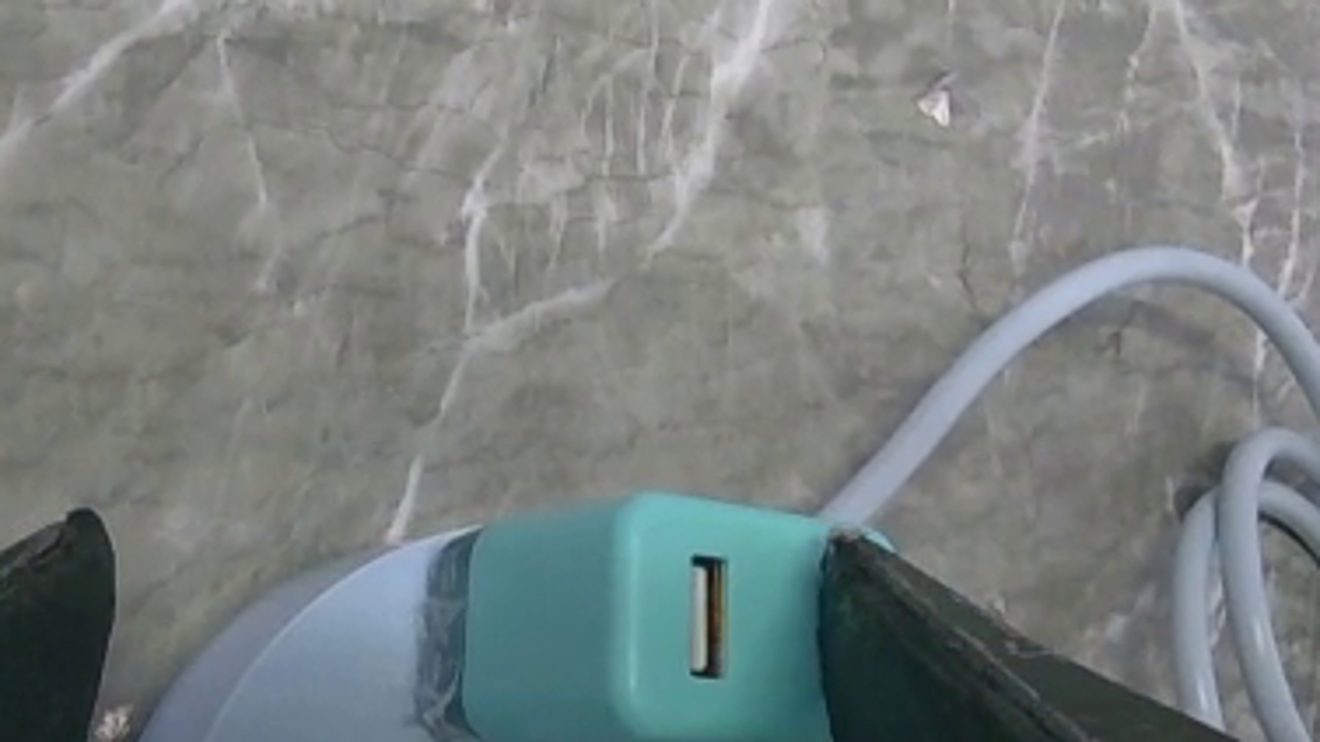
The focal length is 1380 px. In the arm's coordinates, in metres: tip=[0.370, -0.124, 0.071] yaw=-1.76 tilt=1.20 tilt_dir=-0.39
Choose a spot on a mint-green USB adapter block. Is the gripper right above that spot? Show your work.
Mint-green USB adapter block: pixel (642, 621)
Going straight down, the gripper lands at: (386, 579)
Gap right in the picture ≈ 0.015 m
Gap up in the picture ≈ -0.007 m
Picture right, in the arm's axes = (cos(yaw), sin(yaw)) = (cos(-1.76), sin(-1.76)) = (-0.188, -0.982)
Picture up, in the arm's axes = (-sin(yaw), cos(yaw)) = (0.982, -0.188)
Move = gap right × picture right + gap up × picture up = 0.015 × (-0.188, -0.982) + (-0.007) × (0.982, -0.188) = (-0.010, -0.013) m
Goal = tip + move = (0.370, -0.124) + (-0.010, -0.013) = (0.360, -0.137) m
Length of the move = √((-0.010)² + (-0.013)²) = 0.016 m
Lined up (within 0.02 m)? 0.016 < 0.02, so yes
